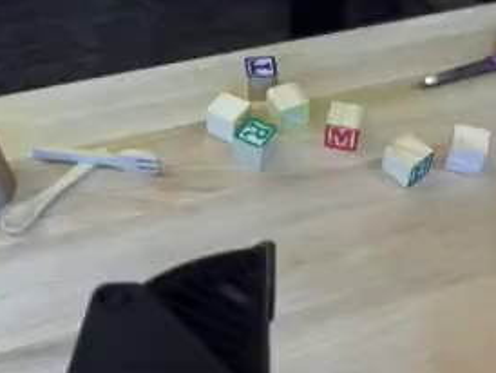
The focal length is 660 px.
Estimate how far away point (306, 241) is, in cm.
52.4
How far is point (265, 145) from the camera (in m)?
0.551
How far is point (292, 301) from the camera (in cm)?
49.3
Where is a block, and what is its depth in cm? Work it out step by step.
Pixel: (408, 160)
Opposite edges: (392, 177), (423, 141)
Size in pixels = √((423 − 392)² + (177 − 141)²) = 48 px
Physical size ≈ 4.0 cm
Distance from the camera = focal length × physical size ÷ size in pixels = 660 × 4.0 ÷ 48 = 55.0 cm
